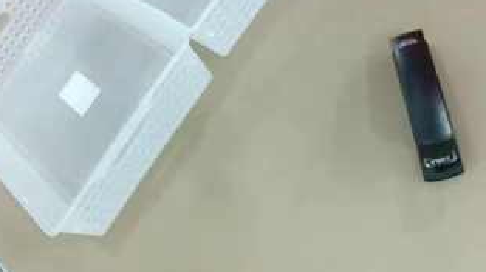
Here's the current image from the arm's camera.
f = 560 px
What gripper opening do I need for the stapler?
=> 3.1 centimeters
